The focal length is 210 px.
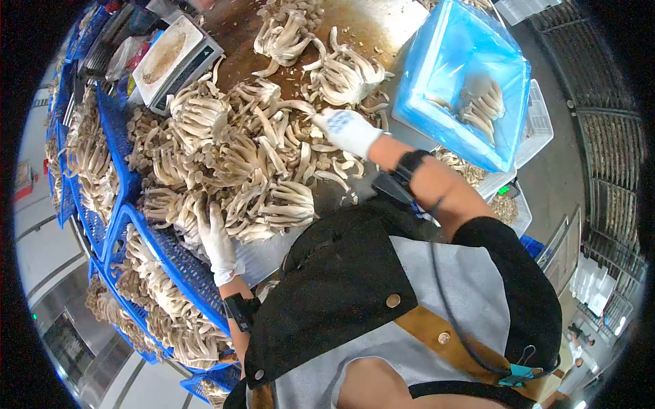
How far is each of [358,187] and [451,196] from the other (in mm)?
284

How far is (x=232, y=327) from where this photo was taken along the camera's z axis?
12.94 inches

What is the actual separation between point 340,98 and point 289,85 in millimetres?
161

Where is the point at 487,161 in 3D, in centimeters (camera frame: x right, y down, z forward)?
(35.9, -11.6, 38.7)

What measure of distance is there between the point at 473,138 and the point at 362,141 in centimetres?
24.2

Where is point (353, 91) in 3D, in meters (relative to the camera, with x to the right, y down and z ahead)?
(0.039, -0.250, 0.387)

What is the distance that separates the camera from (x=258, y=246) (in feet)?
1.853

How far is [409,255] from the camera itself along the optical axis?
21.6 cm

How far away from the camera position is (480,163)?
41.4 cm

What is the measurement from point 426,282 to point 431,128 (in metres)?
0.315

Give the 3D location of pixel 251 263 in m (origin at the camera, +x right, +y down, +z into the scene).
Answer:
(-0.245, 0.155, 0.576)

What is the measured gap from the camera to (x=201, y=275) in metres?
0.538

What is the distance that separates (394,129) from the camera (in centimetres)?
56.8

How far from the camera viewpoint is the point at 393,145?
1.114ft

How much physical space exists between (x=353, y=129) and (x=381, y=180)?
0.104 meters

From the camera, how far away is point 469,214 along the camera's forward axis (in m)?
0.253

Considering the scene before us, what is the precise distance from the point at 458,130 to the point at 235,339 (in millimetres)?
615

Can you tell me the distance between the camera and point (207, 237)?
1.113 ft
